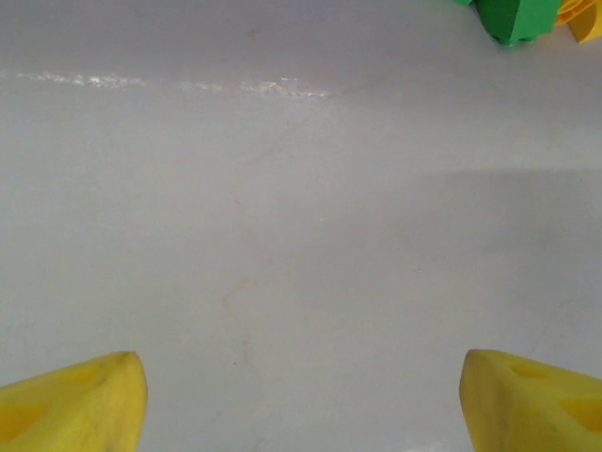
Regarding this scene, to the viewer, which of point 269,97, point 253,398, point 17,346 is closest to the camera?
point 17,346

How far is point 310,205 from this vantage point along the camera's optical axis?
18.8cm

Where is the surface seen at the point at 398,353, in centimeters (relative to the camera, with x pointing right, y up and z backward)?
(4.1, -5.3, -18.9)

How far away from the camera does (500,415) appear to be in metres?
0.08

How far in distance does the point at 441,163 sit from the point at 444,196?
0.02m

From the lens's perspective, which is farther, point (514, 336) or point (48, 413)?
point (514, 336)

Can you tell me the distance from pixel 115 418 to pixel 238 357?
8.7 centimetres

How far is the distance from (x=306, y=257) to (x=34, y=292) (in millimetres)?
100

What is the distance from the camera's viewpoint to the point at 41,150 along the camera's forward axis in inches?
6.25

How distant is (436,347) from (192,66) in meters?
0.16

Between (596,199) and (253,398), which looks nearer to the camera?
(253,398)

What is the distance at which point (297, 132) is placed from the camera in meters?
0.19

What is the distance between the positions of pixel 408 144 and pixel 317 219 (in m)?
0.06

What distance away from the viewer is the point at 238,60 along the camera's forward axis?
19.0 cm

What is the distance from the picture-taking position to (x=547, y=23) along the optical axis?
230 millimetres

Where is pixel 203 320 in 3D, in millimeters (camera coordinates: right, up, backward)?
(-36, -35, -166)

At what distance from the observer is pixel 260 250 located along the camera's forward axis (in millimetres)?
178

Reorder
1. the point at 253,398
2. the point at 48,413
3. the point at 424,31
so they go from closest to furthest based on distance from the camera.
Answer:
the point at 48,413, the point at 253,398, the point at 424,31

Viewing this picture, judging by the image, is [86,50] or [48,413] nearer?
[48,413]

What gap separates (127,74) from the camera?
0.17m

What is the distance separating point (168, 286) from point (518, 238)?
167mm

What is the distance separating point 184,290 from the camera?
0.545 ft

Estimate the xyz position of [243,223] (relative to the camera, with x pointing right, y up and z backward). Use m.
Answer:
(-0.023, 0.001, -0.178)
